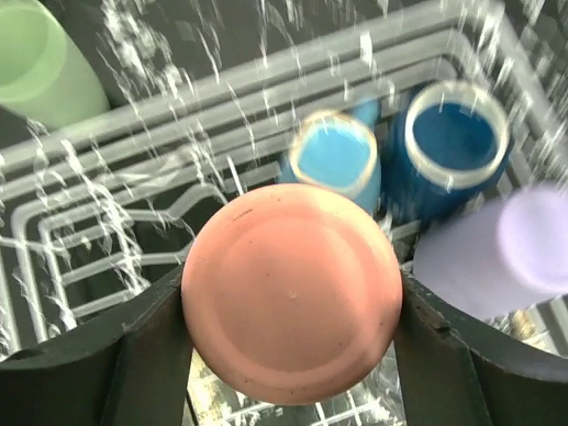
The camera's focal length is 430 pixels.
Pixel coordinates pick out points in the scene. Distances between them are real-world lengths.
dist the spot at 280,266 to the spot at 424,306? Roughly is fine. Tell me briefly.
Estimated: 38 millimeters.

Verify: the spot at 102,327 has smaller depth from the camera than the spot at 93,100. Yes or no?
yes

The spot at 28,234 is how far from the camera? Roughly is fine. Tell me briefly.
Roughly 398 millimeters.

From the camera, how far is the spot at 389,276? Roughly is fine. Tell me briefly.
Somewhere near 114 millimeters.

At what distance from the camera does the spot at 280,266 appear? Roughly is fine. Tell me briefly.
Estimated at 113 millimeters.

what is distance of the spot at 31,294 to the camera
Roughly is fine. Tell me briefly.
386 millimeters from the camera.

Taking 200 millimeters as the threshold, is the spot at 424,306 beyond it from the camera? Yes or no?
no

